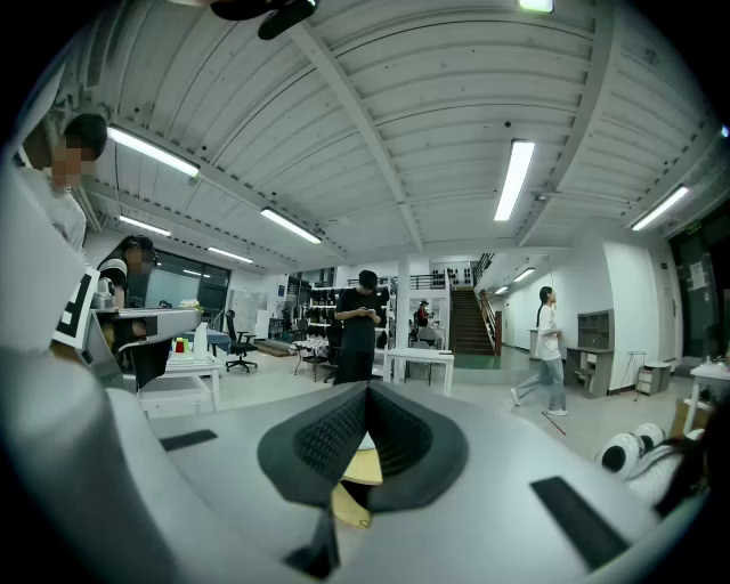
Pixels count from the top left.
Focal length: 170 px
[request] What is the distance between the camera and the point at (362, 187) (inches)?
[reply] 84.1 in
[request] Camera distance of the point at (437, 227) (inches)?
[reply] 115.4 in
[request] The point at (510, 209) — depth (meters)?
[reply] 1.563 m
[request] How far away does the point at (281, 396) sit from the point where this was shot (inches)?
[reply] 82.0 in
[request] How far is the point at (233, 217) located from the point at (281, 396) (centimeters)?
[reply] 329.6 cm
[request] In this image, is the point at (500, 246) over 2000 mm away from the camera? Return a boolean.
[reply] true
